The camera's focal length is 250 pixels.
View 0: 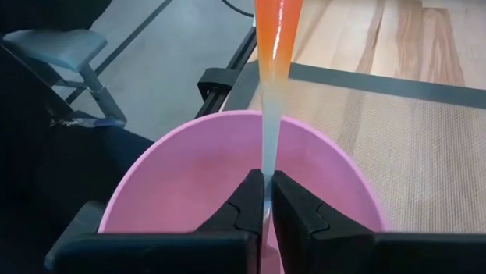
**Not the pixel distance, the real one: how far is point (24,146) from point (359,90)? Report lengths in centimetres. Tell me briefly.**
roughly 57.1 centimetres

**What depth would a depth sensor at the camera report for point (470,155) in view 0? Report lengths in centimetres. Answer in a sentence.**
I'd estimate 20.5 centimetres.

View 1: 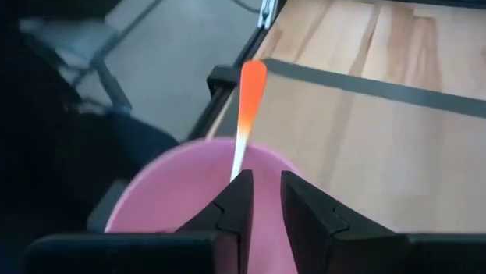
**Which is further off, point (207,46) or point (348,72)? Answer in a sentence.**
Point (207,46) is the more distant one.

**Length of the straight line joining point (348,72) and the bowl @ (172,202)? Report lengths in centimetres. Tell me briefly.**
roughly 25.4 centimetres

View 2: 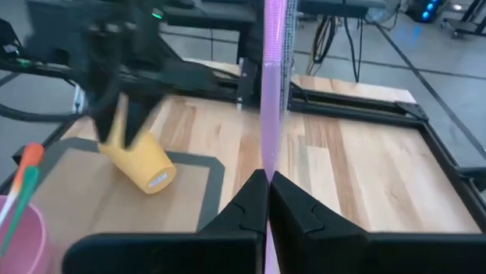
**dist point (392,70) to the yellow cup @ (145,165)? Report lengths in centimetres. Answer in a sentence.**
It's about 305.8 centimetres.

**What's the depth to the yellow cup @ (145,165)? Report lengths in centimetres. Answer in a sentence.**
The yellow cup @ (145,165) sits about 36.6 centimetres away.

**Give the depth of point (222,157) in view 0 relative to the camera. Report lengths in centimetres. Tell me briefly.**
Looks like 19.1 centimetres.

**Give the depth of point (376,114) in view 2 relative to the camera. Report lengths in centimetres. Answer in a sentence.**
The camera is 58.0 centimetres from point (376,114) in view 2.

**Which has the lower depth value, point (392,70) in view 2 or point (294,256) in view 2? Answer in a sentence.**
Point (294,256) in view 2 is closest.

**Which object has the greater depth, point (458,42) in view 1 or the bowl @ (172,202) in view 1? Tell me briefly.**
Looks like point (458,42) in view 1.

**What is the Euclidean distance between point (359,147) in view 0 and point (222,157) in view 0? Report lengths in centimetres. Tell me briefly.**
12.5 centimetres or so.

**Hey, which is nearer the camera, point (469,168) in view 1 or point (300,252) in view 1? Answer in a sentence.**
I'd say point (300,252) in view 1.

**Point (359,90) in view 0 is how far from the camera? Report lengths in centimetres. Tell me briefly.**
Maybe 26.2 centimetres.

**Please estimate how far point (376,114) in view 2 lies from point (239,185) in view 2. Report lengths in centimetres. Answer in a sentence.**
It's about 37.6 centimetres.

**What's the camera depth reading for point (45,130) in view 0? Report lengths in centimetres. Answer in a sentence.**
Its depth is about 52.3 centimetres.

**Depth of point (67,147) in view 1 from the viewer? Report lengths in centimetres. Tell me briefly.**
52.4 centimetres.

